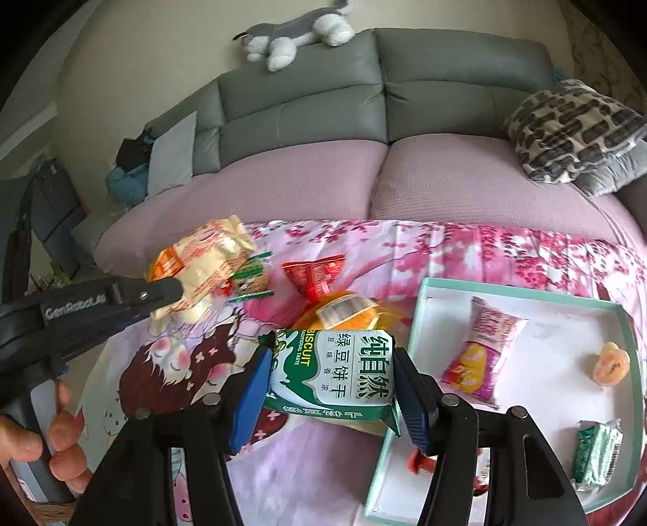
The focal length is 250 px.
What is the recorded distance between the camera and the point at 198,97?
0.909 metres

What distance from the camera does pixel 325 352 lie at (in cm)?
11.3

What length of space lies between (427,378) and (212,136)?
4.375 ft

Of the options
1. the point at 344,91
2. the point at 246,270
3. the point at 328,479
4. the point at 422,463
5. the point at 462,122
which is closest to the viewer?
the point at 422,463

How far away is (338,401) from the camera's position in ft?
0.327

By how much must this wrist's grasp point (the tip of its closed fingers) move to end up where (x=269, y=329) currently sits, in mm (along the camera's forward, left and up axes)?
(157, 70, -16)

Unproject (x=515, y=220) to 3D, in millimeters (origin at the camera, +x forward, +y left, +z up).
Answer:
(318, -313, 108)

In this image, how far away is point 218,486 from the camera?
0.131 feet

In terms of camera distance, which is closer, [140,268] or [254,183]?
[254,183]

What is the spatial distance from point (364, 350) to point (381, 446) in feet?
0.413

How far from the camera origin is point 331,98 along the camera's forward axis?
755 mm

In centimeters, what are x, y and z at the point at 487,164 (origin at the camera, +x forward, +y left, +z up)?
(43.3, -36.3, 27.6)

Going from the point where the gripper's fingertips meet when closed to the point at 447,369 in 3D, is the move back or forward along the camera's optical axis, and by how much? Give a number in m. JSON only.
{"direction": "forward", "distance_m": 0.049}

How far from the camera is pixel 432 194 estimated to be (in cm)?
41.5

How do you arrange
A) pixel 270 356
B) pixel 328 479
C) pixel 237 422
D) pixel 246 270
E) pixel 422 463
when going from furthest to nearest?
1. pixel 246 270
2. pixel 328 479
3. pixel 422 463
4. pixel 270 356
5. pixel 237 422

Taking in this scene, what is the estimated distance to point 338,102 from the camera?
0.751 metres

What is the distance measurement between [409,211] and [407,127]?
0.547m

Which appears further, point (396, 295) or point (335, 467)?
point (396, 295)

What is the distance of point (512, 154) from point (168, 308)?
0.746 metres

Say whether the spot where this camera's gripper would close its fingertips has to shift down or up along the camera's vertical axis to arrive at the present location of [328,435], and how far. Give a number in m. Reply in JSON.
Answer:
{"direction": "down", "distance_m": 0.096}

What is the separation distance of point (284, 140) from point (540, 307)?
3.185 feet

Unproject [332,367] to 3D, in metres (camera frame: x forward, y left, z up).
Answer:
(0.108, -0.002, -0.037)

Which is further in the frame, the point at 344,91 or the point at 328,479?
the point at 344,91

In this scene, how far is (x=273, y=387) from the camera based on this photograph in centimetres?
10.5

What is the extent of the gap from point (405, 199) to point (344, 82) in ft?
2.267

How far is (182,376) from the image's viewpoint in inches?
10.35

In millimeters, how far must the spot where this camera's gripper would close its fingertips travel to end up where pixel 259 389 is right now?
47
